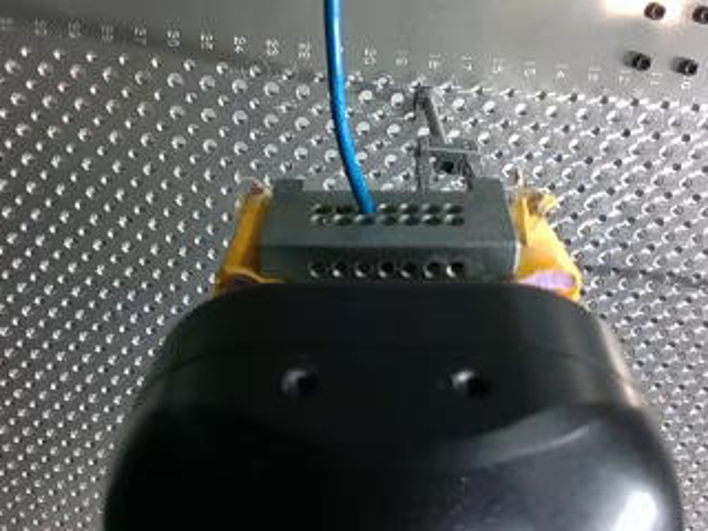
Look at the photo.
[request] Determine whether pixel (78, 140) is positioned at a distance of less than 100 centimetres from the camera.
[reply] Yes.
[request] Let me know the depth of pixel (140, 118). No need to be exact.
[reply] 43 centimetres.
[request] Give the 3D distance separating pixel (91, 304) and pixel (620, 138). No need to be exact.
[reply] 39 centimetres.
[request] Which is nearer in depth, pixel (91, 304) or pixel (113, 87)?
[reply] Pixel (113, 87).
[request] Straight-line distance, pixel (78, 140) to pixel (131, 155)? No need to be exact.
[reply] 3 centimetres.
[request] What distance is pixel (620, 138) from the camera at? No need to be exact.
[reply] 43 centimetres.
[request] Is pixel (36, 34) nearer than 75 centimetres to the camera or not?
[reply] Yes.
